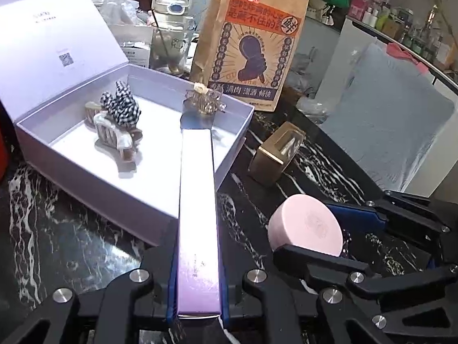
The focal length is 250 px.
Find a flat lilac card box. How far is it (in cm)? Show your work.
Pixel: (198, 213)
Edges: (179, 223), (217, 223)
Size in pixels = 217 − 179 = 38 px
True size ≈ 1.4 cm
Depth = focal length × true size ÷ size in pixels = 250 × 1.4 ÷ 38 = 9.2 cm
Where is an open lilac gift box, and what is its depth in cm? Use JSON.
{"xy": [131, 209], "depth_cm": 20.4}
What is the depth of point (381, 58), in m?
0.694
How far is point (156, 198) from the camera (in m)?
0.264
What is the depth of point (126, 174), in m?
0.281
